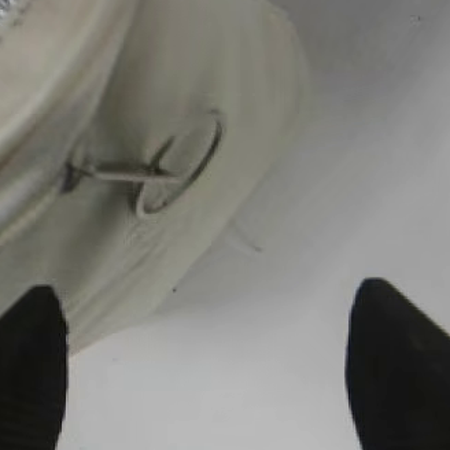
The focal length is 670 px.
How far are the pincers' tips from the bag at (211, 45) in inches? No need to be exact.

3 inches

